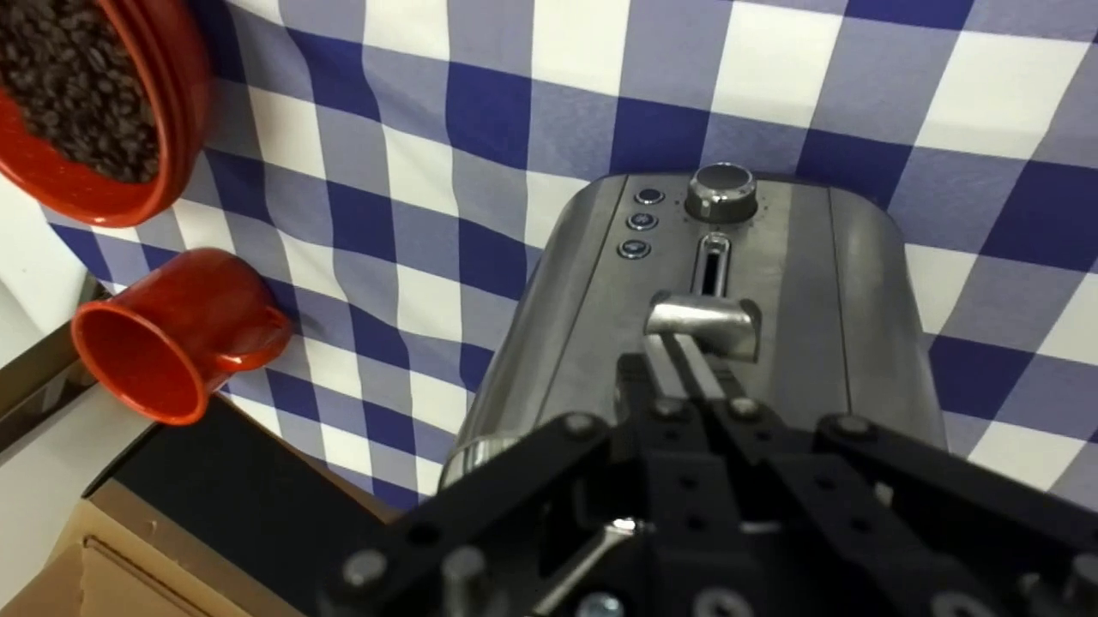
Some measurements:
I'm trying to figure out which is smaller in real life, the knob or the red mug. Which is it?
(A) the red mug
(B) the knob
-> B
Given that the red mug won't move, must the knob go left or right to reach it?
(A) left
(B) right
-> A
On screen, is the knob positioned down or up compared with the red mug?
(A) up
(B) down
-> A
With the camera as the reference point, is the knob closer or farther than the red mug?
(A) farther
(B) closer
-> B
